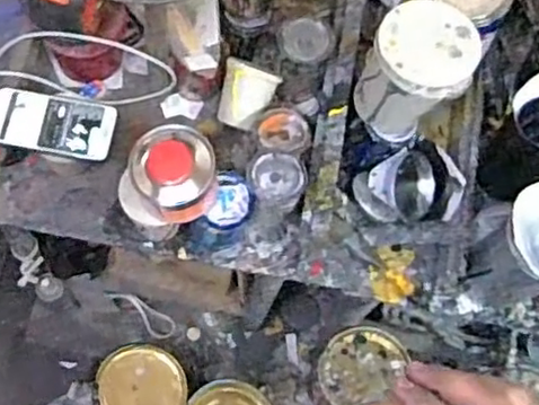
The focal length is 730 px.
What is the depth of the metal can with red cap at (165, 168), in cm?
88.0
